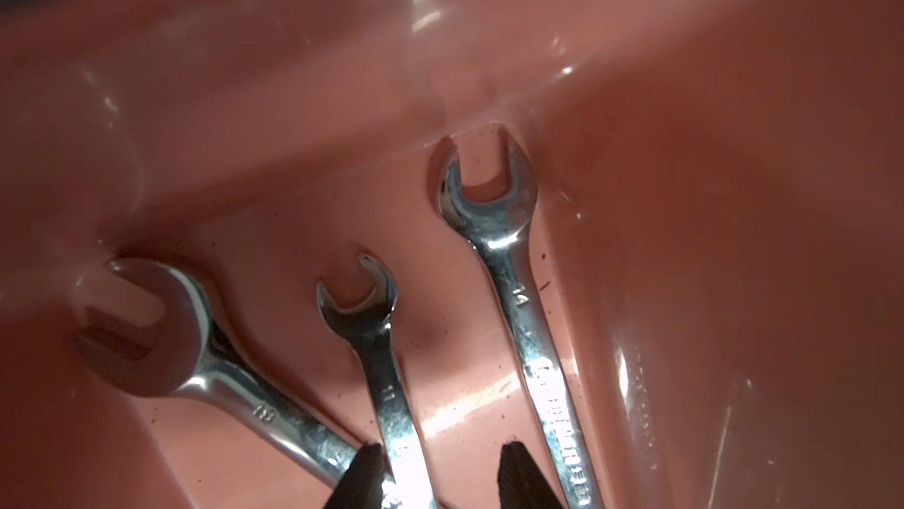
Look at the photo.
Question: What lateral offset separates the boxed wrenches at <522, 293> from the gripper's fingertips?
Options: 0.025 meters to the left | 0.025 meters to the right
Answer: 0.025 meters to the right

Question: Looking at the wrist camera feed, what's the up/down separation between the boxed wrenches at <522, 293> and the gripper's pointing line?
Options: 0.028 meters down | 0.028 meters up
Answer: 0.028 meters up

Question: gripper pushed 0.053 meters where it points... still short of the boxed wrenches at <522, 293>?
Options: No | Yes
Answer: No

